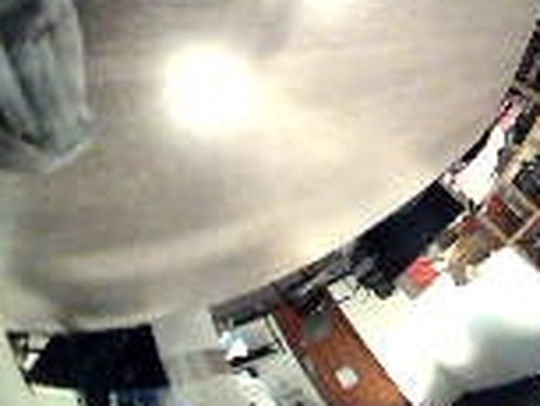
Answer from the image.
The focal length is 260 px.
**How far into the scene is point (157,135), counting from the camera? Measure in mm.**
109 mm

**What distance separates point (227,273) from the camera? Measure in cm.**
26.9 cm

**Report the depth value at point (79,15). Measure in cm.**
5.8 cm

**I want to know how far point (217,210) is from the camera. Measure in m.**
0.173 m

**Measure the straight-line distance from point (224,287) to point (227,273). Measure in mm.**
39 mm

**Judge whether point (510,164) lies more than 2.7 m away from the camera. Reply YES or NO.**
NO

